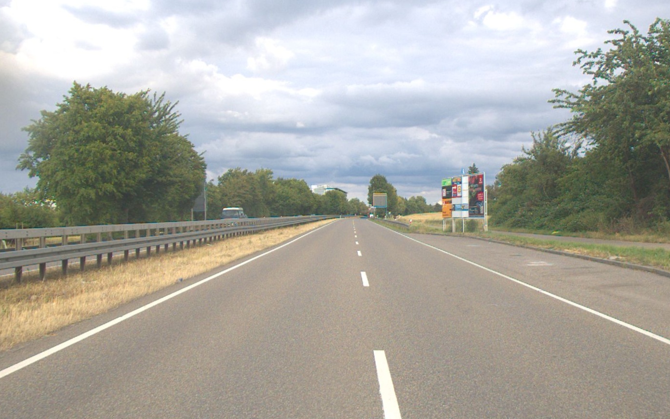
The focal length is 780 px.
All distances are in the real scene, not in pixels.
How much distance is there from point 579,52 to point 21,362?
3328 centimetres

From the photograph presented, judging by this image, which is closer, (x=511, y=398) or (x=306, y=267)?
(x=511, y=398)

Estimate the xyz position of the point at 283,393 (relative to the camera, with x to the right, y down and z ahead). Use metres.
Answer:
(-0.44, 1.50, 6.70)

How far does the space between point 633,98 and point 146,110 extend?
126 feet

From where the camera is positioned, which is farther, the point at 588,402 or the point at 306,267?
the point at 306,267

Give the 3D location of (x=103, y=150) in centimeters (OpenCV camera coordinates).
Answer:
(-1654, -404, 5720)

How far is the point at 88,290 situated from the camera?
15620mm

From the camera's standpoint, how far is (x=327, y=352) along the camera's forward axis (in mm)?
8633

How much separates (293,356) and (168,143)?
208ft

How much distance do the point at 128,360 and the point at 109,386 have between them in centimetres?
115

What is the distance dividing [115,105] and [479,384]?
5563 centimetres

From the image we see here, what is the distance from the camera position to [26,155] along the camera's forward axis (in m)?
61.0

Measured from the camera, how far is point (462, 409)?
6.01 metres

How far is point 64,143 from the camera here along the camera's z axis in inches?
2365

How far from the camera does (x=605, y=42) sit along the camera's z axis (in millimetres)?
37289

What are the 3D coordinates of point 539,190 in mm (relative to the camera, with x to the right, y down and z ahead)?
(16359, -1448, 61338)

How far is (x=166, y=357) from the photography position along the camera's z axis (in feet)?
27.1

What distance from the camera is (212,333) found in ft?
32.7

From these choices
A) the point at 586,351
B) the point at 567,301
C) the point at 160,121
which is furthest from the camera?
the point at 160,121

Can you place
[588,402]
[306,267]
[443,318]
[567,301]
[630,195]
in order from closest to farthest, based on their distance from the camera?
[588,402], [443,318], [567,301], [306,267], [630,195]

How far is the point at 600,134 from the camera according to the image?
116 feet

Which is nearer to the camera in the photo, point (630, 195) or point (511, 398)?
point (511, 398)

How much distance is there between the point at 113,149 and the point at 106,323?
2065 inches
